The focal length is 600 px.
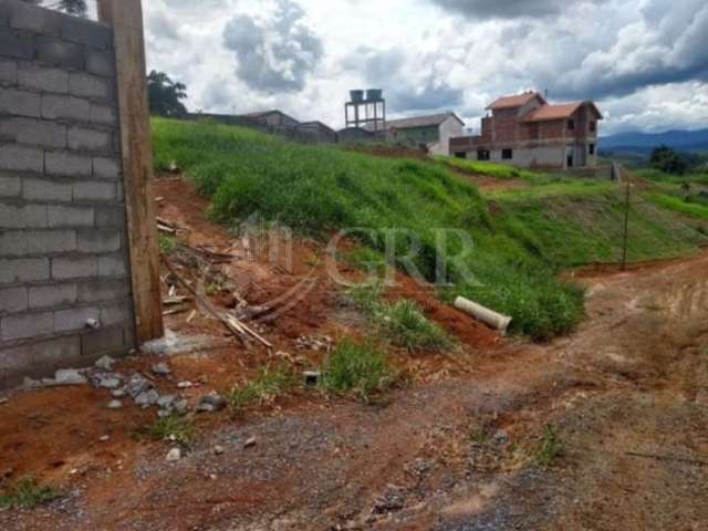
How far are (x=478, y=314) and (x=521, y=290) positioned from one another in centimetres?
142

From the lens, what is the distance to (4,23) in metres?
3.94

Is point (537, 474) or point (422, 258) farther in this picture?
point (422, 258)

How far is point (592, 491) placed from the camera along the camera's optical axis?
11.5ft

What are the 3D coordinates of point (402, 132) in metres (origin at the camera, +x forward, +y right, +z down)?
(41.22, 3.32, -9.21)

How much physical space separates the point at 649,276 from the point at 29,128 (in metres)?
13.4

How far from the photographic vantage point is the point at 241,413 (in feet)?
14.1

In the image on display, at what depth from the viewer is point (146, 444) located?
379 centimetres

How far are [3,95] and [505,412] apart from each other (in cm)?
443

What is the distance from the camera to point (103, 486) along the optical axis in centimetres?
333

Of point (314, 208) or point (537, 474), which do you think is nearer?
point (537, 474)

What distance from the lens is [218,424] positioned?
4113mm

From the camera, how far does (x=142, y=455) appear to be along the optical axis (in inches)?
144

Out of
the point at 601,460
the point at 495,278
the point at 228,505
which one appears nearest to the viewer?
the point at 228,505

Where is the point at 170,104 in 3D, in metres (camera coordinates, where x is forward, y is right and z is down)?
(29.59, -9.08, -7.98)

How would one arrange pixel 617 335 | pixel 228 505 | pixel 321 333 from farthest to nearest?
pixel 617 335 → pixel 321 333 → pixel 228 505

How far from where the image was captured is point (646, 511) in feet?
10.8

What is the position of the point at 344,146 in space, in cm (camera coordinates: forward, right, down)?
(2209, -35, -440)

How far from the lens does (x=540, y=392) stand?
557cm

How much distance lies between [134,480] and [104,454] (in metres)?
0.39

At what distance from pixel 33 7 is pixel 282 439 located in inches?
133

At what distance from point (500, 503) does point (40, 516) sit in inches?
95.9

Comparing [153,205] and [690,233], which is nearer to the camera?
[153,205]
